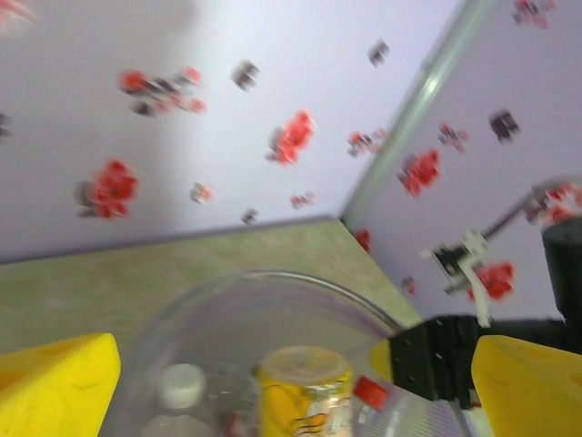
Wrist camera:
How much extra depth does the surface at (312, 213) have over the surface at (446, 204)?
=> approx. 0.131m
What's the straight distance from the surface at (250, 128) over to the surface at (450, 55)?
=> approx. 0.444m
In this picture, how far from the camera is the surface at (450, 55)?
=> approx. 0.721m
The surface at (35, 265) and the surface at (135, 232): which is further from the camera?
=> the surface at (135, 232)
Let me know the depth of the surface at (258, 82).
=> approx. 0.572m
